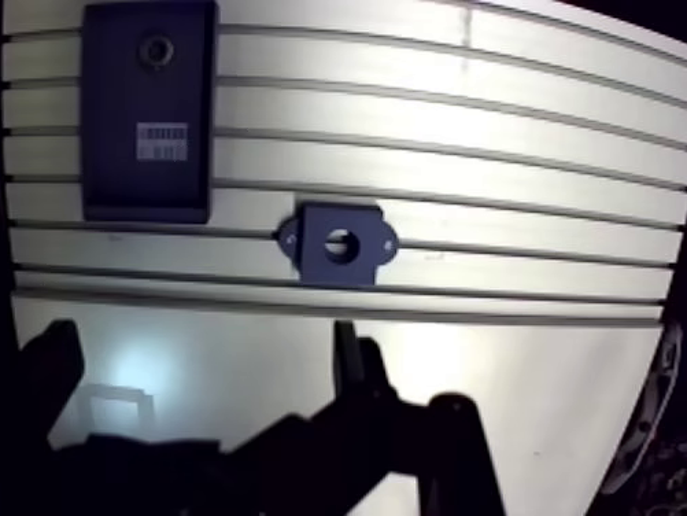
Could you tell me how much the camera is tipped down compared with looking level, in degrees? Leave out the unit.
72

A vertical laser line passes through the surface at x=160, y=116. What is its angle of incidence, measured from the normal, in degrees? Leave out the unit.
1

